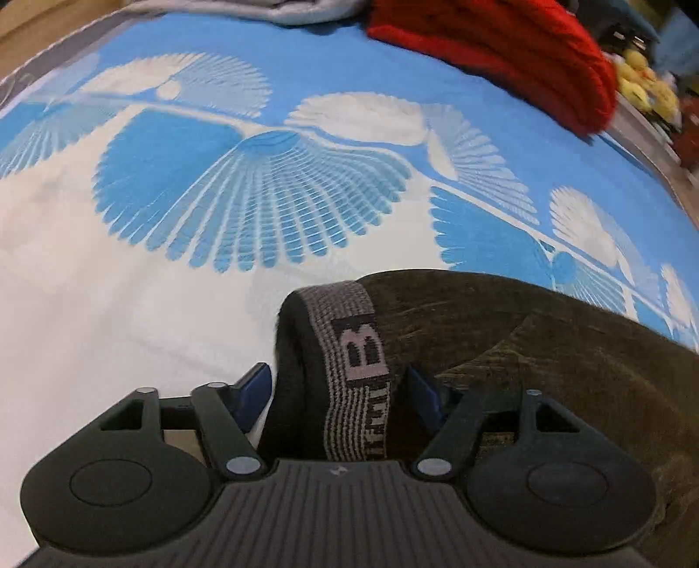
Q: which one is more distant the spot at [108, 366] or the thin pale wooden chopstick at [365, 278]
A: Thin pale wooden chopstick not found
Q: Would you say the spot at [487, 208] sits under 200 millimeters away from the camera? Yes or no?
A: No
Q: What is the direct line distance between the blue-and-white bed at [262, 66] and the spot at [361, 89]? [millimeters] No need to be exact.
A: 139 millimeters
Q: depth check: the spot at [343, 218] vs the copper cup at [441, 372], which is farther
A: Can't see any copper cup
